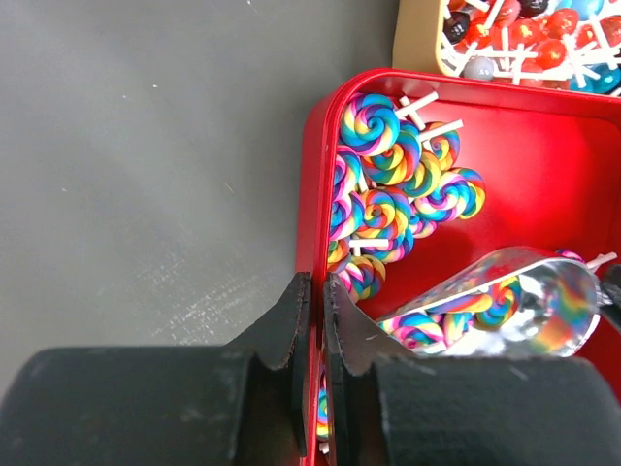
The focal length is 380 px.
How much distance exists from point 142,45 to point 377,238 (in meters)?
0.139

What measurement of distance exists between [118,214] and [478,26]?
189mm

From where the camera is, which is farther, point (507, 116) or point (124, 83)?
point (507, 116)

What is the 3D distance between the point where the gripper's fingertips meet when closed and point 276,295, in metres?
0.059

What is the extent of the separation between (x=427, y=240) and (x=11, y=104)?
0.207 metres

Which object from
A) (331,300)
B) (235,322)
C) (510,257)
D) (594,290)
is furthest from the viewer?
(235,322)

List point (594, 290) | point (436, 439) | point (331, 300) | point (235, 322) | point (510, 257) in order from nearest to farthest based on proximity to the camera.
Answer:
point (436, 439)
point (331, 300)
point (594, 290)
point (510, 257)
point (235, 322)

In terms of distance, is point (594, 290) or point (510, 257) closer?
point (594, 290)

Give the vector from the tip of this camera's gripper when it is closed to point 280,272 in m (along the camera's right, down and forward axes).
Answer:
(-0.019, 0.001, 0.050)

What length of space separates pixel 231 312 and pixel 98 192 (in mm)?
87

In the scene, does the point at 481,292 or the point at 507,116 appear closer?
the point at 481,292

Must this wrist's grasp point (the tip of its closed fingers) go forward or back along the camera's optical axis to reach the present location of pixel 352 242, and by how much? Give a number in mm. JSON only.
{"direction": "forward", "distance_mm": 31}

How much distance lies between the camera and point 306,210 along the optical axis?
6.32 inches

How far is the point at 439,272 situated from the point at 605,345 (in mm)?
112

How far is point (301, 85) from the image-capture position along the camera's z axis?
0.182m

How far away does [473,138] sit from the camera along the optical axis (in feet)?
0.638

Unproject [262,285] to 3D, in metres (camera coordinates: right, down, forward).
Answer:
(-0.028, 0.028, 0.200)

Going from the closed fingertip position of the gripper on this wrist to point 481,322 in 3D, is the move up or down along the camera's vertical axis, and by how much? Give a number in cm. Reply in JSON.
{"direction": "down", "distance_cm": 2.3}

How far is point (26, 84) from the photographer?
166 mm

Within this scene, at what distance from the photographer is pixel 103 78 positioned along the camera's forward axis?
17.0 centimetres

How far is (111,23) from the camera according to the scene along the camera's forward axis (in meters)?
0.166

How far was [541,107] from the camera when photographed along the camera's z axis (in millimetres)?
182

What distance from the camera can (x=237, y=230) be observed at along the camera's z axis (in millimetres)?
192

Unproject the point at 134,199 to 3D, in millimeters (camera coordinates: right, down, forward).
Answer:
(-88, -16, 182)

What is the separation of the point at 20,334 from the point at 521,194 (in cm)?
27.1

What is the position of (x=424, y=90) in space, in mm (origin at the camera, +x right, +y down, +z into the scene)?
(47, -61, 162)

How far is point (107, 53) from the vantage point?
0.168 m
